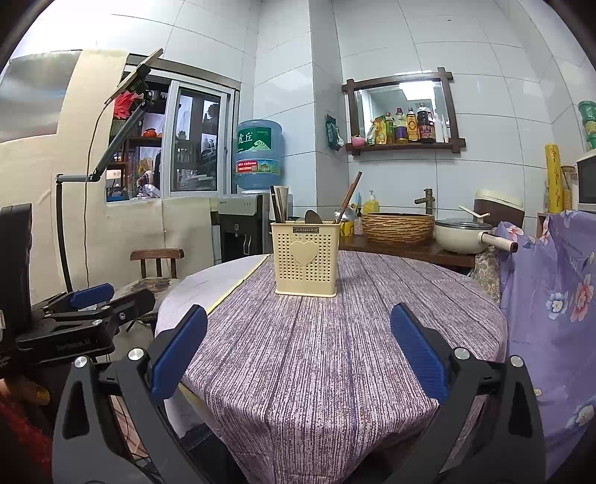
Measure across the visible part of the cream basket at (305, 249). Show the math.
Real size ≈ 13.0 cm
Opposite edges: (274, 258), (337, 259)
Size in pixels = √((337 − 274)² + (259 − 258)²) = 63 px
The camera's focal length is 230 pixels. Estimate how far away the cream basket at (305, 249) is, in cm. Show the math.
Distance from the camera = focal length × real size / size in pixels = 230 × 13.0 / 63 = 47.5 cm
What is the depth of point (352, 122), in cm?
135.6
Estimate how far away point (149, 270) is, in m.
0.894
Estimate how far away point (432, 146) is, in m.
1.049
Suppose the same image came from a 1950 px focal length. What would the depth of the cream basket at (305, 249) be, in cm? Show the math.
Distance from the camera = focal length × real size / size in pixels = 1950 × 13.0 / 63 = 402.4 cm
